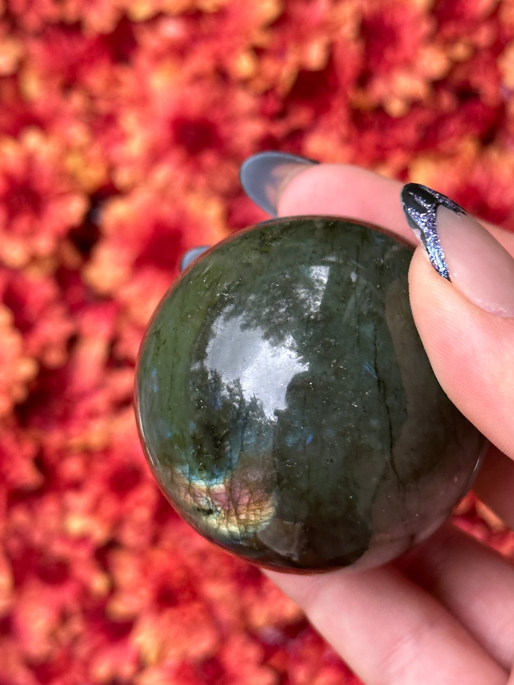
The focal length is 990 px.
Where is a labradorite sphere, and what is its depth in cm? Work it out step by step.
Location: (300, 400)
Edge pixels: (232, 238), (371, 564)
Span in the image = √((371 − 232)² + (564 − 238)²) = 354 px
Actual span ≈ 5.0 cm
Depth = focal length × actual span ÷ span in the image = 990 × 5.0 ÷ 354 = 14.0 cm
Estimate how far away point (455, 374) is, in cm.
13.5
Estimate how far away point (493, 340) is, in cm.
13.2
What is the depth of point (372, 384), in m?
0.136
